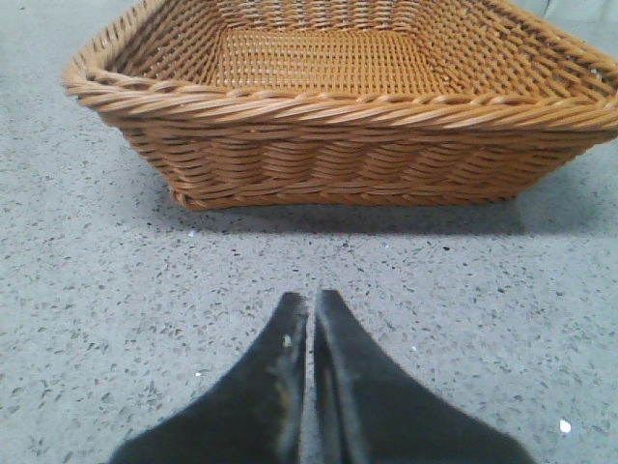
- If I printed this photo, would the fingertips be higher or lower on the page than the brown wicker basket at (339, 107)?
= lower
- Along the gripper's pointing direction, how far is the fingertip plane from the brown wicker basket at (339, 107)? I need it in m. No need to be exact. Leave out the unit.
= 0.07
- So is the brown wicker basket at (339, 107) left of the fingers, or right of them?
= right
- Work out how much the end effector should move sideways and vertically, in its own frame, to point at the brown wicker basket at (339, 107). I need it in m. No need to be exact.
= right: 0.01 / up: 0.05
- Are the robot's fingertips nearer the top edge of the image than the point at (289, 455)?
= yes
